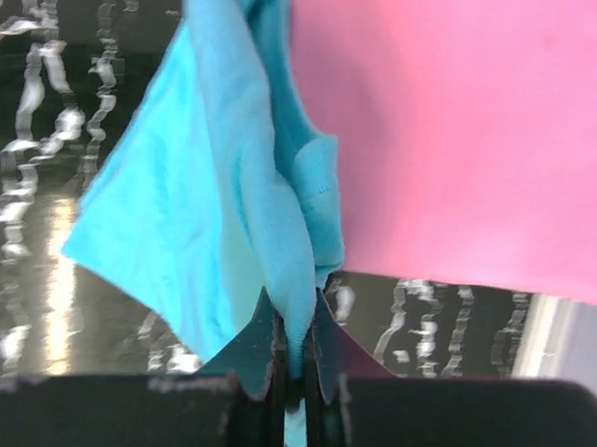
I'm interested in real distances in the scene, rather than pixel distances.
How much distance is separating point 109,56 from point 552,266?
317 millimetres

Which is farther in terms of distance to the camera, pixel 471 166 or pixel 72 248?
pixel 72 248

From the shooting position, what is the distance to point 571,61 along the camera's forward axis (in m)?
0.26

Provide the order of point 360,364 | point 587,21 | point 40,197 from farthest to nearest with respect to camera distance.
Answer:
point 40,197 > point 587,21 > point 360,364

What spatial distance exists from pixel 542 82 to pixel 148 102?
236 millimetres

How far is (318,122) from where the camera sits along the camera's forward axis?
26.4 centimetres

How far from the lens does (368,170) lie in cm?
26.7

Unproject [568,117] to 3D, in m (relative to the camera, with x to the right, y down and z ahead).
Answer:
(0.165, -0.065, 0.267)

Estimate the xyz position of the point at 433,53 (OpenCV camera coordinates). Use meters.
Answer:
(0.079, -0.099, 0.257)

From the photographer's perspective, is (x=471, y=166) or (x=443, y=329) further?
(x=443, y=329)

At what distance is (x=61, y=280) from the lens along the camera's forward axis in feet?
1.02

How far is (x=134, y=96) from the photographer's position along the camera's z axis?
293 millimetres

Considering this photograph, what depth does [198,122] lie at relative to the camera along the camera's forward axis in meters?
0.24

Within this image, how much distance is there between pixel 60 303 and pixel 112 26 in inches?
7.61

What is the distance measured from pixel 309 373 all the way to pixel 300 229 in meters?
0.06

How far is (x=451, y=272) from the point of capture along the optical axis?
278mm

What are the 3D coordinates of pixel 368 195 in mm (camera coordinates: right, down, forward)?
(43, -17, 270)

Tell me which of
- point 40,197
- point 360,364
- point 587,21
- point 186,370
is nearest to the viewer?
point 360,364

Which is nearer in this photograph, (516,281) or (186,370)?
(516,281)

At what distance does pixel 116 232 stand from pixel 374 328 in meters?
0.20

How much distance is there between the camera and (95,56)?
287 millimetres

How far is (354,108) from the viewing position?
26.1 centimetres

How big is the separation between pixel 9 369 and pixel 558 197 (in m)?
0.40
